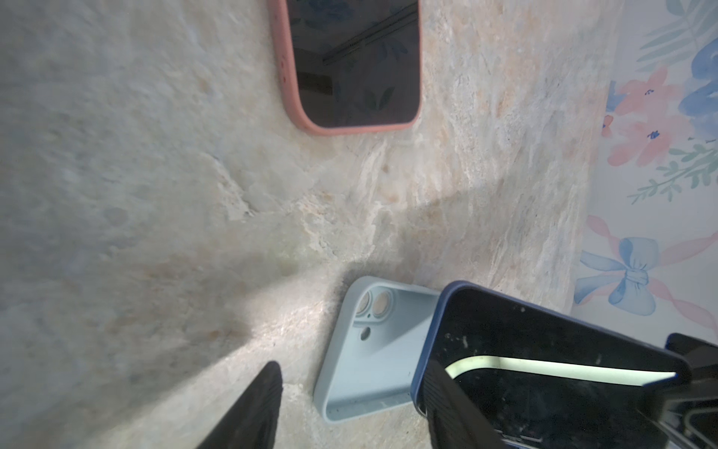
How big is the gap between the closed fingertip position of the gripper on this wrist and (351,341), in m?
0.05

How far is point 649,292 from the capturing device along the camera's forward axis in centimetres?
46.8

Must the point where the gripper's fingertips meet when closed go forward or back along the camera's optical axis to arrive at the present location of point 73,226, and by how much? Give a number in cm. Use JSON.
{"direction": "back", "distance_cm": 2.4}

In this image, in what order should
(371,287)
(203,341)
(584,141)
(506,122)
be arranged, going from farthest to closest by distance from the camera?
1. (584,141)
2. (506,122)
3. (371,287)
4. (203,341)

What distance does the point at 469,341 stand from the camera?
129 mm

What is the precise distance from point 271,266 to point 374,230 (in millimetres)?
59

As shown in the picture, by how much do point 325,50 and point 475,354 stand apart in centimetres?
14.9

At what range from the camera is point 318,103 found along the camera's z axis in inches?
3.83

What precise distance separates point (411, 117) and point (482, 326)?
0.352ft

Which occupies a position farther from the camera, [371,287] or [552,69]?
[552,69]

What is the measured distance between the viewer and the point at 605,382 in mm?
137

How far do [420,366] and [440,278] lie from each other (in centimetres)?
7.4

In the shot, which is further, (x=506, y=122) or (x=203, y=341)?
(x=506, y=122)

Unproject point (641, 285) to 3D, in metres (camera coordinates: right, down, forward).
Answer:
(0.547, 0.097, 0.475)

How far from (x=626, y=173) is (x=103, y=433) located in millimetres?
716

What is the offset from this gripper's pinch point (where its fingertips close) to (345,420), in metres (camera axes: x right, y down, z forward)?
(-0.003, 0.051, 0.050)

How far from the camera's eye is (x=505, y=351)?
0.430 ft

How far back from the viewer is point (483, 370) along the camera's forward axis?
131mm

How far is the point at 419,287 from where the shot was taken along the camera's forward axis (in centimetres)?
17.1

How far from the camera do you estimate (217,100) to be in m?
0.09

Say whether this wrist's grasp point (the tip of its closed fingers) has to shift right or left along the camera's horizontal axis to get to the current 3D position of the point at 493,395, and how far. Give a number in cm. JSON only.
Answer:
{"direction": "right", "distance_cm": 7.5}

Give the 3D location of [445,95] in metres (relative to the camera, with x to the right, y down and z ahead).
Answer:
(0.059, -0.080, 0.160)

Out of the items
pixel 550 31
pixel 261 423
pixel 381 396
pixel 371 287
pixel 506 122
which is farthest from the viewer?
pixel 550 31

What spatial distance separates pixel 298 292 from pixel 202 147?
0.07 metres

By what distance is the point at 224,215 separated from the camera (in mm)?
93

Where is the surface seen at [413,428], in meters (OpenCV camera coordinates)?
(0.049, 0.149, 0.201)
